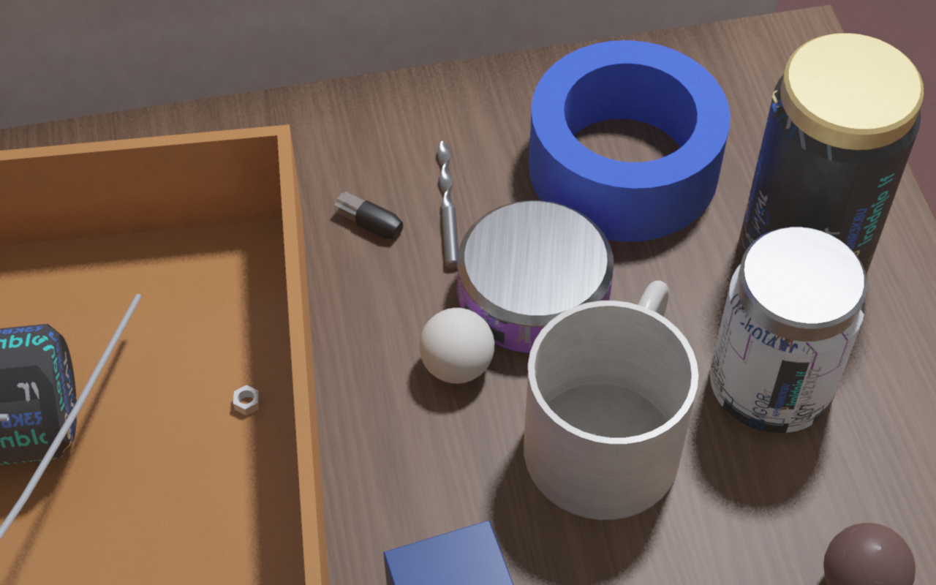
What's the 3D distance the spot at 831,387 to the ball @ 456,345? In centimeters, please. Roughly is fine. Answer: 19 cm
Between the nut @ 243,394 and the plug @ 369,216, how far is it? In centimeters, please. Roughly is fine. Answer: 13 cm
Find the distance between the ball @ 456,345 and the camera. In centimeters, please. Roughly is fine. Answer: 78 cm
